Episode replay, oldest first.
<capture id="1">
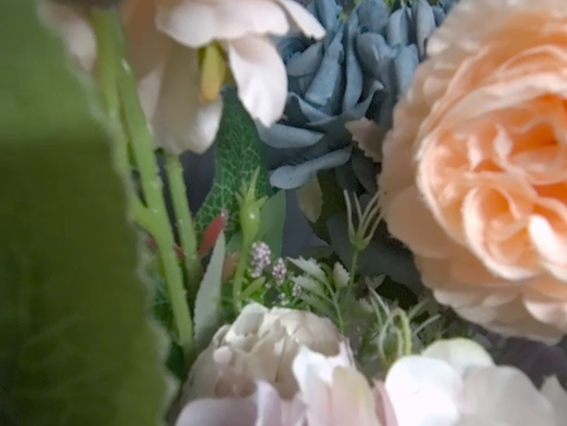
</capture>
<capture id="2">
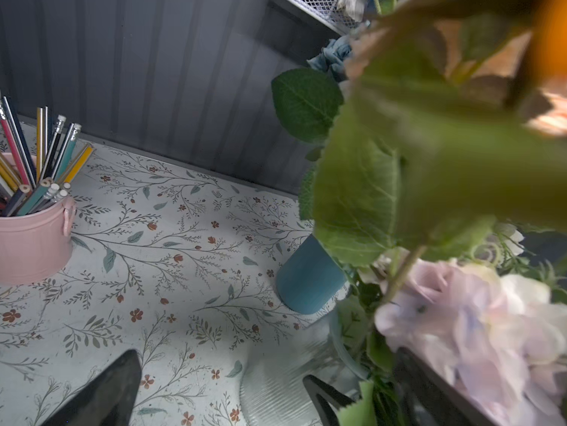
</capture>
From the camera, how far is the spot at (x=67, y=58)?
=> 42.9 cm
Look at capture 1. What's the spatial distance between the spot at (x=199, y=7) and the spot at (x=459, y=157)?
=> 5.3 cm
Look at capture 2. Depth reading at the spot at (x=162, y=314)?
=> 34.3 cm
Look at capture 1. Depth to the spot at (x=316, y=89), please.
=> 15.3 cm
